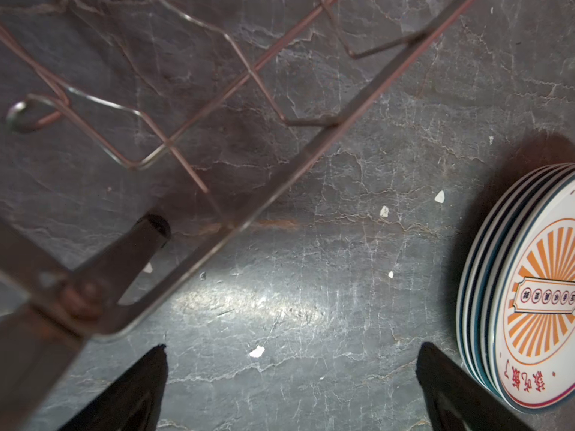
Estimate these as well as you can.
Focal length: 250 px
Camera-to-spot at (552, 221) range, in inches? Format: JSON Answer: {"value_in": 7.0}
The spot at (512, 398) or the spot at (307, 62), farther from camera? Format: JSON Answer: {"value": "spot at (512, 398)"}
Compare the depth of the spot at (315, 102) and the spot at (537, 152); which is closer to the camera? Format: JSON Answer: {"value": "spot at (315, 102)"}
